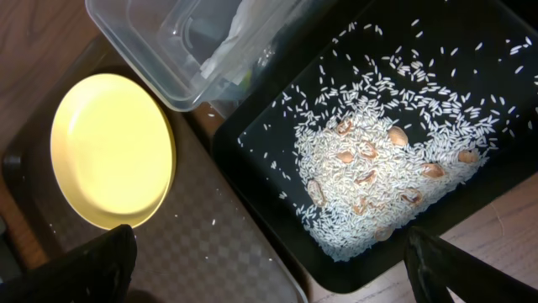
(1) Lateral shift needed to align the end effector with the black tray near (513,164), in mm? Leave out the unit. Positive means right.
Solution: 193
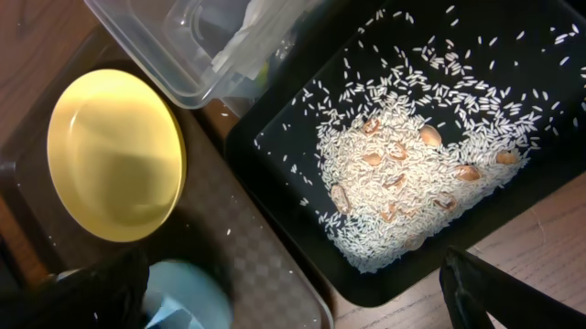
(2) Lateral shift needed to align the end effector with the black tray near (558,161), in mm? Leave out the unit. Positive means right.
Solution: 192
